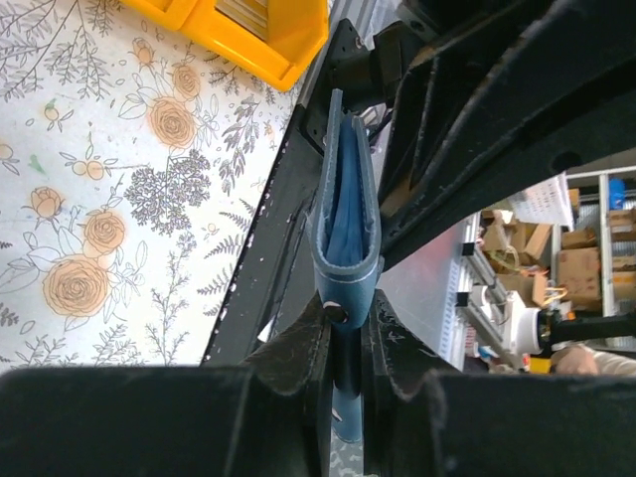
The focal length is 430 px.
The real-world distance between the orange bin at <261, 45> and pixel <233, 248> is approximately 18 centimeters.
Of the orange bin at <261, 45> and the card holder at <345, 214>, the one farther from the camera is the orange bin.
From the viewpoint, pixel <550, 243> is farther than pixel <118, 246> by approximately 349 centimeters.
The card holder at <345, 214> and pixel <479, 376> sit about 8 centimeters from each other.
